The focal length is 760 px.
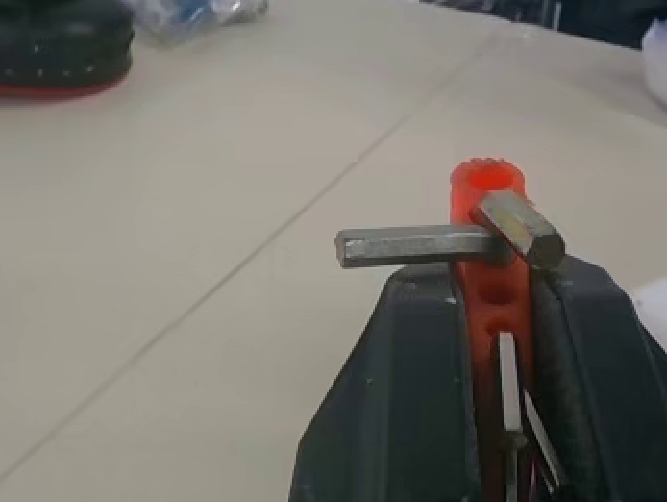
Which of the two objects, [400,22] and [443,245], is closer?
[443,245]

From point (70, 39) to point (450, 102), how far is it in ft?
0.92

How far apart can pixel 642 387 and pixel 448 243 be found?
0.03 meters

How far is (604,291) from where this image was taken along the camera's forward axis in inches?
3.02

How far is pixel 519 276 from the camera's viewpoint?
0.09 meters

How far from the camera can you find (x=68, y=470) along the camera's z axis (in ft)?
0.99

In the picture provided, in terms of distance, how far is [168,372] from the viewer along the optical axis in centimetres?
34.3

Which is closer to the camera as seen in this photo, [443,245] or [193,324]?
[443,245]

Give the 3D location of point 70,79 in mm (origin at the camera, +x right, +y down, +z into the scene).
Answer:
(-188, -123, 566)

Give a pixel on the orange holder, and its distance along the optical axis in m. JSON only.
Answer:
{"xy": [498, 291], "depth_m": 0.086}

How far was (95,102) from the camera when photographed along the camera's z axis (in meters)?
0.57

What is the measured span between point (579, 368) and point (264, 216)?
1.256 ft

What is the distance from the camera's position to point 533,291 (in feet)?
0.27

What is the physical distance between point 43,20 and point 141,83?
3.23 inches

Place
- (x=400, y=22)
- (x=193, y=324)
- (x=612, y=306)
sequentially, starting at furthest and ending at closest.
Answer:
(x=400, y=22), (x=193, y=324), (x=612, y=306)

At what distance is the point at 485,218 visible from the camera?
0.09m

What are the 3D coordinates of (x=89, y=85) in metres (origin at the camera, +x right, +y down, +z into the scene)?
(-0.178, -0.122, 0.577)

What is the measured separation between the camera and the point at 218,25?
0.70 m
